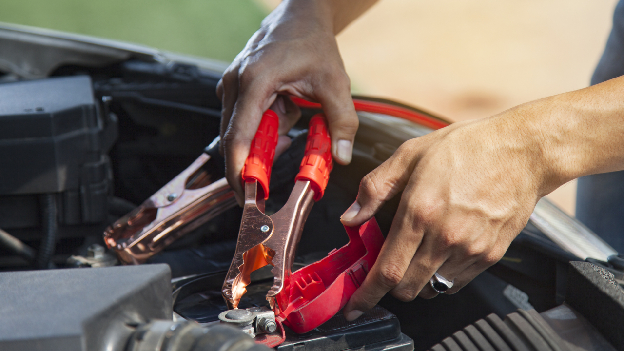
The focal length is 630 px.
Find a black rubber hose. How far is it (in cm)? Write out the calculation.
Pixel: (47, 230)
Endpoints: (45, 268), (49, 193)
Apparent span = √((49 − 45)² + (268 − 193)²) = 75 px
Physical span ≈ 5.8 cm
Distance from the camera = focal length × physical span / apparent span = 630 × 5.8 / 75 = 48.7 cm
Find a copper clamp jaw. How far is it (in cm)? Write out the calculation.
Pixel: (170, 213)
Endpoints: (114, 249), (224, 178)
Apparent span = √((224 − 114)² + (249 − 178)²) = 131 px
Physical span ≈ 9.5 cm
Distance from the camera = focal length × physical span / apparent span = 630 × 9.5 / 131 = 45.7 cm
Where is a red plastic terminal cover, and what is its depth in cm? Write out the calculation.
Pixel: (329, 280)
Endpoints: (285, 324), (379, 230)
Apparent span = √((379 − 285)² + (324 − 230)²) = 133 px
Physical span ≈ 7.6 cm
Distance from the camera = focal length × physical span / apparent span = 630 × 7.6 / 133 = 36.0 cm
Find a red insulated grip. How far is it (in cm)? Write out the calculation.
Pixel: (263, 151)
Endpoints: (264, 199), (270, 110)
Apparent span = √((270 − 264)² + (199 − 110)²) = 89 px
Physical span ≈ 6.0 cm
Distance from the camera = focal length × physical span / apparent span = 630 × 6.0 / 89 = 42.5 cm
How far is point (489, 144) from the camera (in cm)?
34.2
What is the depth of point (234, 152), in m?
0.42
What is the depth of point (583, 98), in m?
0.34
